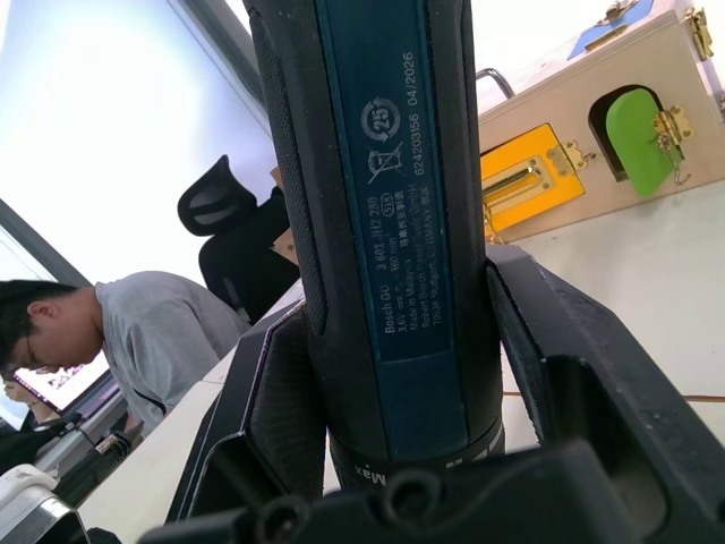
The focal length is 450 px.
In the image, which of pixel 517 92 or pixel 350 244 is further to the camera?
pixel 517 92

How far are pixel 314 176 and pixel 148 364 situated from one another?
1.005 meters

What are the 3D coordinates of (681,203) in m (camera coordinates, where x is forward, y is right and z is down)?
(0.354, 0.257, -0.053)

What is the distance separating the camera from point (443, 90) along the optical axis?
0.201ft

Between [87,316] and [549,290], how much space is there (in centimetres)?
110.0

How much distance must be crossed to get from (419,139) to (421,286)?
2.1 cm

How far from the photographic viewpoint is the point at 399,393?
0.238 ft

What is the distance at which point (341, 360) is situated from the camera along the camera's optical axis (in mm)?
72

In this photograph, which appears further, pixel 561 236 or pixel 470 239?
pixel 561 236

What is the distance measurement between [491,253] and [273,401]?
1.70 inches

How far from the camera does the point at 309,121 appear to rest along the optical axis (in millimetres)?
61

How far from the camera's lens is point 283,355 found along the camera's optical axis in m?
0.073

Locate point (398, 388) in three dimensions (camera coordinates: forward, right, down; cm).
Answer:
(7.2, 0.6, 2.0)

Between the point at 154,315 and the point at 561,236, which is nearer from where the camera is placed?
the point at 561,236

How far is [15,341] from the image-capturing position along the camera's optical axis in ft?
2.989

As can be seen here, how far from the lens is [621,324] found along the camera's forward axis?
61 mm

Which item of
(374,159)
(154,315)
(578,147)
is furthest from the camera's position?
(154,315)

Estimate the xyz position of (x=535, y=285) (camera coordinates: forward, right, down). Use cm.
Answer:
(6.6, 2.6, 0.2)

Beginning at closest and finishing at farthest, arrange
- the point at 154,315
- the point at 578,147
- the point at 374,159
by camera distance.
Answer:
the point at 374,159
the point at 578,147
the point at 154,315

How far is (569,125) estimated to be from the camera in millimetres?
337

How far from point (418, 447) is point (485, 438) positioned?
14 mm

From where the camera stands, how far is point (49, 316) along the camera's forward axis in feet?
3.038

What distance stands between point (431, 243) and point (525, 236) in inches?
14.53
